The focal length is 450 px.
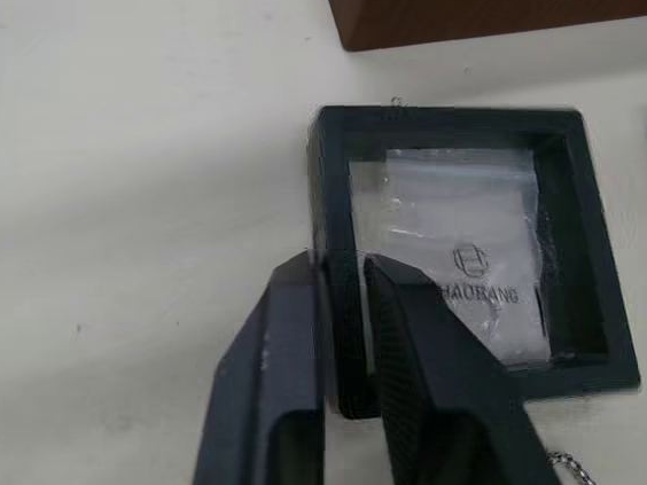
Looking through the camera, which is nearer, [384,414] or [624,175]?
[384,414]

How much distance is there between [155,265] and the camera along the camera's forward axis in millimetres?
101

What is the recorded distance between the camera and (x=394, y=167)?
0.359 ft

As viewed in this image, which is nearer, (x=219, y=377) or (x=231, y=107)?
(x=219, y=377)

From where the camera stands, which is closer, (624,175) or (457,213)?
(457,213)

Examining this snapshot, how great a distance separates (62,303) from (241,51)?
75 mm

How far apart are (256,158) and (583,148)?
0.078m

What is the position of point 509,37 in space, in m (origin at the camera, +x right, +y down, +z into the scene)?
(0.055, -0.061, 0.132)

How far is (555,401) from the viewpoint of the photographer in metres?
0.116

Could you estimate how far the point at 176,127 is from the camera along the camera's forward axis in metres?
0.108

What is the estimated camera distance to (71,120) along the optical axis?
104 millimetres

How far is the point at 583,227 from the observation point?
0.341 ft

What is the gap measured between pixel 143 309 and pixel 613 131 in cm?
13.8

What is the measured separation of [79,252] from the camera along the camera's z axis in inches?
3.89

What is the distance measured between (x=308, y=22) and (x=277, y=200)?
2.03 inches

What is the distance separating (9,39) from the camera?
0.345 feet

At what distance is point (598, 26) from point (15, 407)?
18.6 centimetres

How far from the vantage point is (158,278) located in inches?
3.96

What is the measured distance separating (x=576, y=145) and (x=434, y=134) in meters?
0.035

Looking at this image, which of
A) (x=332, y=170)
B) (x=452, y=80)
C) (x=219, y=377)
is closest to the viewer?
(x=219, y=377)

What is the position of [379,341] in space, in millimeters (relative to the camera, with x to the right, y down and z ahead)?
(11, 19, 87)

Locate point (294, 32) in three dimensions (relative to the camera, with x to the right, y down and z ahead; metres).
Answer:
(-0.008, -0.057, 0.119)

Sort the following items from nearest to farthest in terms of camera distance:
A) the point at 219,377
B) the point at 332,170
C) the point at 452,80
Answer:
the point at 219,377 < the point at 332,170 < the point at 452,80
